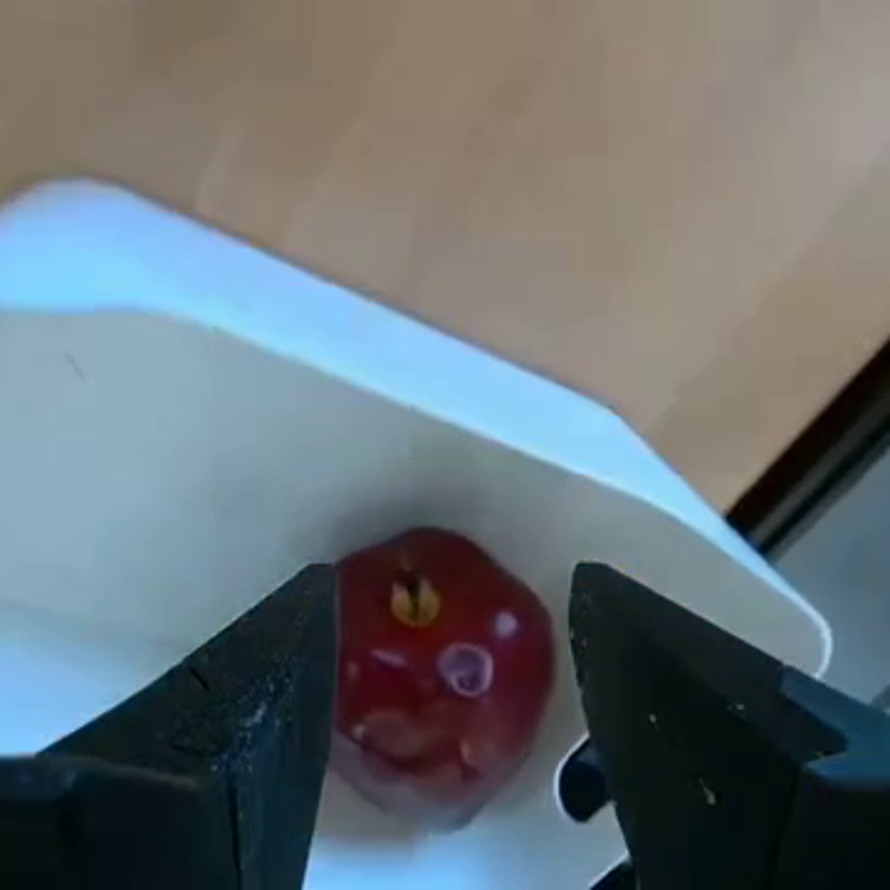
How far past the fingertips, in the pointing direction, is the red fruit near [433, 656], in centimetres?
5.5

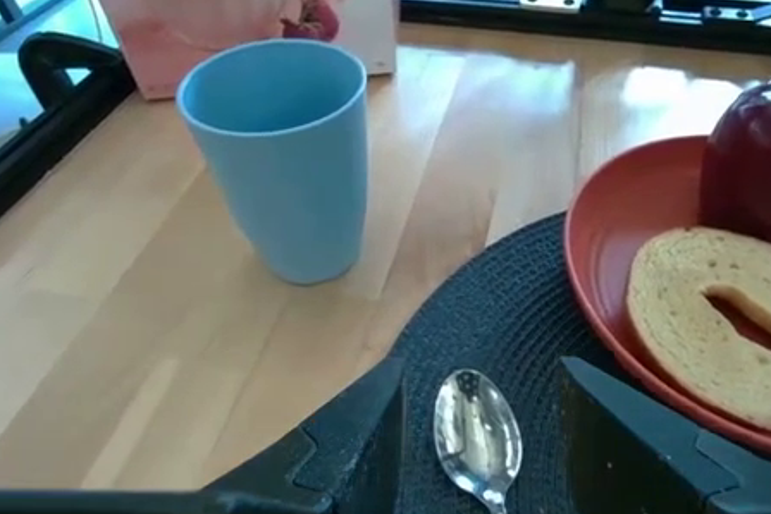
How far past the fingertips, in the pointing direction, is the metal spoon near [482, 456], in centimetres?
8.1

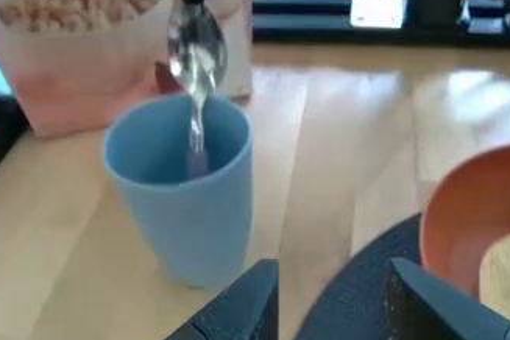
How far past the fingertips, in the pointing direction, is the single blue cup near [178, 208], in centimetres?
13.4

